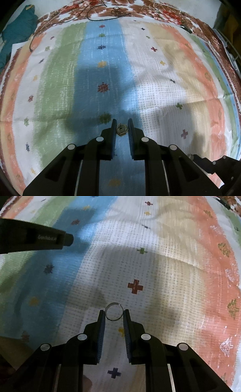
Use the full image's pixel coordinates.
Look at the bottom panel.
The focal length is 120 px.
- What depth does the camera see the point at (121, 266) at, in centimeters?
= 17.0
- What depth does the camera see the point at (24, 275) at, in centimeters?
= 16.8
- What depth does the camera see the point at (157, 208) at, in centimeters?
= 22.2
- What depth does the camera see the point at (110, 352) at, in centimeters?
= 13.6
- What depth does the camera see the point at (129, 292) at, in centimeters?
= 15.9
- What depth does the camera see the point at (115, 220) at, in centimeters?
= 19.9
